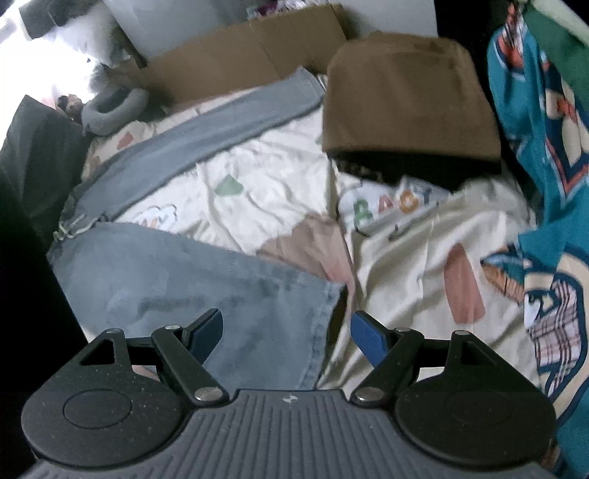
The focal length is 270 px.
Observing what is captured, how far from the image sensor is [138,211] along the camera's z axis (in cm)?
55.7

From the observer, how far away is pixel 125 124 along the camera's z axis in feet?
2.547

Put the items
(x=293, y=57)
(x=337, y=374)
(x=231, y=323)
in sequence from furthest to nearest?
(x=293, y=57) > (x=231, y=323) > (x=337, y=374)

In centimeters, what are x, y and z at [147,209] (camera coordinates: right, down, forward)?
(-32.7, -9.8, 54.7)

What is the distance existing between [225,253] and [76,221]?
63.7 cm

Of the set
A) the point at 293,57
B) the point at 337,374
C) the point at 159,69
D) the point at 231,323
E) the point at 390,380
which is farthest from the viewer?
the point at 159,69

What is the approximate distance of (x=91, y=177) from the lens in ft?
2.377

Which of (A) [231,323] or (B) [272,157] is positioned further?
(B) [272,157]

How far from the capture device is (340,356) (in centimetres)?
27.9

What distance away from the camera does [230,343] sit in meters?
0.340

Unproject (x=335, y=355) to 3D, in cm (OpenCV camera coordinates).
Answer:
(4.5, 10.9, 27.9)

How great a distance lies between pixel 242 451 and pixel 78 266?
2.498 ft

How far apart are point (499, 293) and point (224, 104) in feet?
2.439

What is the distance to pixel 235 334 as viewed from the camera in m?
0.345

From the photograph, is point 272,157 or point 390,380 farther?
point 272,157

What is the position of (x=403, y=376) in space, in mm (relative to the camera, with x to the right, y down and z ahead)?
(29, 33, 64)

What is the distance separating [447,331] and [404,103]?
0.299 m

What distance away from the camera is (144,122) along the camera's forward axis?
779 mm

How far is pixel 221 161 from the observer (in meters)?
0.520

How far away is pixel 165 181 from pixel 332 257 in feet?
1.459

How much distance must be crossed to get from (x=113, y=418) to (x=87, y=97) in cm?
130.4

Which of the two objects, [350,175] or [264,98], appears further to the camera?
[264,98]

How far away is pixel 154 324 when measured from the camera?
39.1cm
